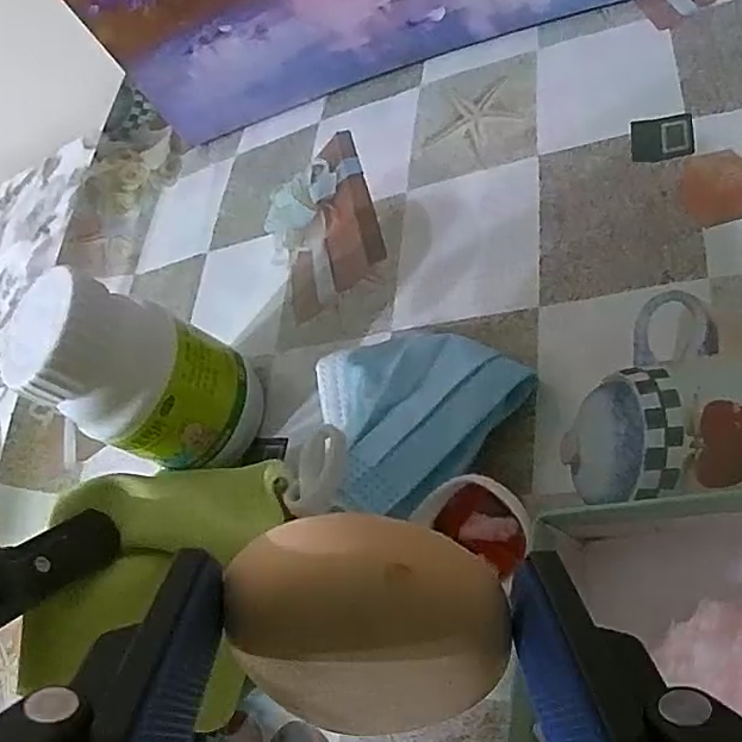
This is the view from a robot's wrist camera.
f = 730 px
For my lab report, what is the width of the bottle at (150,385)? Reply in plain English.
Looks like 2.2 inches.
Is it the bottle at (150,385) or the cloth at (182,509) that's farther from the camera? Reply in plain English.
The bottle is further away.
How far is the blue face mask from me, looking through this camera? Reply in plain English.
Looks like 8.7 inches.
